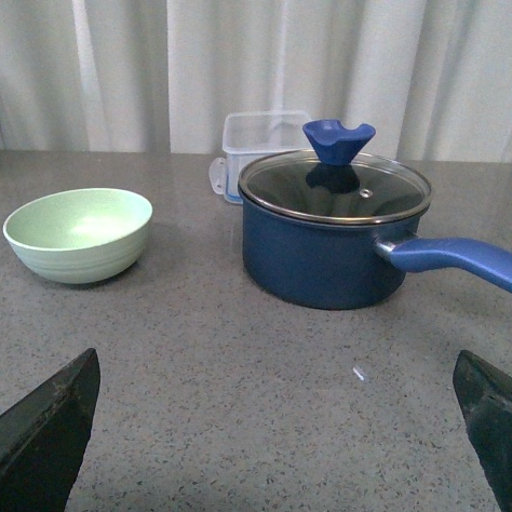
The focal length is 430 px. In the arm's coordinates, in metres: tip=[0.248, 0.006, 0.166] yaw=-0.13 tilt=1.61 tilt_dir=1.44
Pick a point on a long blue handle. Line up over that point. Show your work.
Long blue handle: pixel (487, 273)
Spot straight below the gripper: below the image
Gap right in the image ≈ 0.139 m
Gap up in the image ≈ 0.142 m
Image right, in the arm's axes = (cos(yaw), sin(yaw)) = (cos(-0.13), sin(-0.13)) = (0.992, -0.130)
Image up, in the arm's axes = (-sin(yaw), cos(yaw)) = (0.130, 0.992)
Move = gap right × image right + gap up × image up = 0.139 × (0.992, -0.130) + 0.142 × (0.130, 0.992) = (0.156, 0.123) m
Goal = tip + move = (0.248, 0.006) + (0.156, 0.123) = (0.404, 0.129) m
Distance to move = √(0.156² + 0.123²) = 0.199 m
Already lined up (within 0.02 m)? 0.199 ≥ 0.02, so no
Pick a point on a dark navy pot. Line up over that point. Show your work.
Dark navy pot: pixel (336, 231)
Spot straight below the gripper: below the image
Gap right in the image ≈ 0.064 m
Gap up in the image ≈ 0.212 m
Image right, in the arm's axes = (cos(yaw), sin(yaw)) = (cos(-0.13), sin(-0.13)) = (0.992, -0.130)
Image up, in the arm's axes = (-sin(yaw), cos(yaw)) = (0.130, 0.992)
Move = gap right × image right + gap up × image up = 0.064 × (0.992, -0.130) + 0.212 × (0.130, 0.992) = (0.091, 0.202) m
Goal = tip + move = (0.248, 0.006) + (0.091, 0.202) = (0.339, 0.208) m
Distance to move = √(0.091² + 0.202²) = 0.222 m
Already lined up (within 0.02 m)? 0.222 ≥ 0.02, so no
